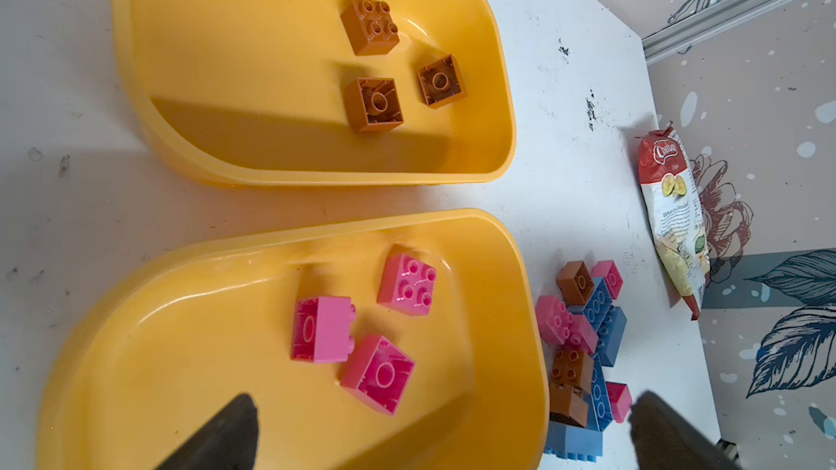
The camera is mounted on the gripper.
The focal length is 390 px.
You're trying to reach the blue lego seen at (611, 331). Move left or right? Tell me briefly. The blue lego seen at (611, 331)? right.
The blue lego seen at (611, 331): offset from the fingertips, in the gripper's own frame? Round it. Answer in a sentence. Move the gripper 7 in right, 9 in down and 10 in forward.
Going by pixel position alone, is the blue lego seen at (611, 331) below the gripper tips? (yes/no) No.
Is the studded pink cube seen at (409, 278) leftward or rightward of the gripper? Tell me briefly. I'd say left.
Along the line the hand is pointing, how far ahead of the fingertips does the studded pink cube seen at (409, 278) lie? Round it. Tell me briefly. The studded pink cube seen at (409, 278) is 6 in ahead.
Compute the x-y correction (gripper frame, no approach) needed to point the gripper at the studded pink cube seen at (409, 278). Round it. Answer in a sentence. It's 1 in left and 3 in down in the gripper's frame.
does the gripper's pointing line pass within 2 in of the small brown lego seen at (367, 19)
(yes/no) No.
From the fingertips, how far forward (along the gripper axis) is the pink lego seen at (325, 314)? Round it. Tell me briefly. That'd be 4 in.
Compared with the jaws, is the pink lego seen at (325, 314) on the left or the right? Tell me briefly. I'd say left.
